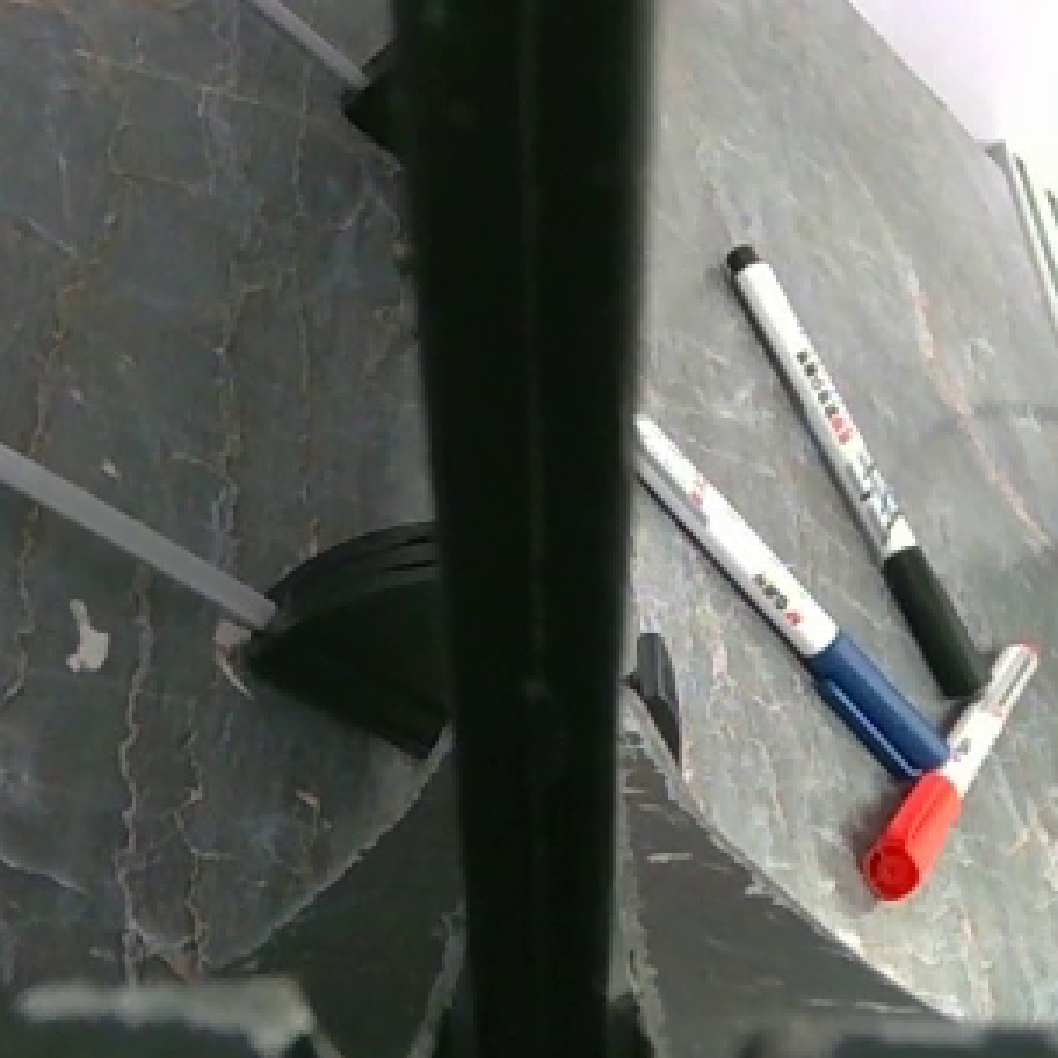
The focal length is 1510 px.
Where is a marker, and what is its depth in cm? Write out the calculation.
Position in the image: (910, 579)
Endpoints: (739, 247), (973, 694)
Apparent size = sqrt((973 - 739)^2 + (694 - 247)^2) = 505 px
True size ≈ 14.0 cm
Distance = focal length * true size / apparent size = 1510 * 14.0 / 505 = 41.9 cm
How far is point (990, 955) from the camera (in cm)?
33.8
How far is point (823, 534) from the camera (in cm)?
38.9
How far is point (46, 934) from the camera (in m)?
0.176
